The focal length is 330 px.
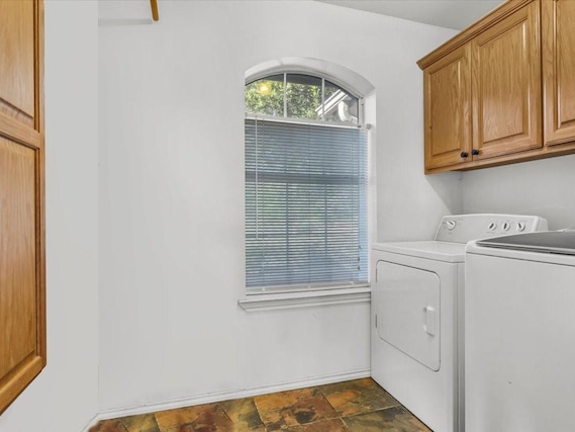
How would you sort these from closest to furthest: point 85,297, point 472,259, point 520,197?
point 472,259
point 85,297
point 520,197

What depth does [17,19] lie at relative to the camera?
0.96 metres

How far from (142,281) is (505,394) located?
179 centimetres

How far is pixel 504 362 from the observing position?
1.26m

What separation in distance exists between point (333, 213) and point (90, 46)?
1718 millimetres

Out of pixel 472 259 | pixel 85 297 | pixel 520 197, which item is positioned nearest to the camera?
pixel 472 259

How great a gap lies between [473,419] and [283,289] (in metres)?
1.22

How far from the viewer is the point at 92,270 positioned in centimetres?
179

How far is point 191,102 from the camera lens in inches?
77.3

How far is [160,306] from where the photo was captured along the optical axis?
1.92m

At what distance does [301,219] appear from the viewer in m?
2.29

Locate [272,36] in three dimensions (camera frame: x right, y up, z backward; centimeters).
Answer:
(-9, 112, -210)

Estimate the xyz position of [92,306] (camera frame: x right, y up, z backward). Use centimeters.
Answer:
(-103, -47, -179)

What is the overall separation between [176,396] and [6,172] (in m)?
1.55

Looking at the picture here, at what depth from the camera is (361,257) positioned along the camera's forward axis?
7.93 ft

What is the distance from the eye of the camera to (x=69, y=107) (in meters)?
1.54

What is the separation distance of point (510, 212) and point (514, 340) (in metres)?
1.20

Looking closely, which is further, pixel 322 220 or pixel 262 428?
pixel 322 220

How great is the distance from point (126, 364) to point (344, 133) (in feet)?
6.49

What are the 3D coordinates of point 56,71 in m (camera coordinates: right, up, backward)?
(-0.96, 0.60, -1.41)

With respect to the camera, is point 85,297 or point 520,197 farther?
point 520,197

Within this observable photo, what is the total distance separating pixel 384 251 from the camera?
2123 millimetres

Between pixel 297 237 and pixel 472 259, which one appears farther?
pixel 297 237
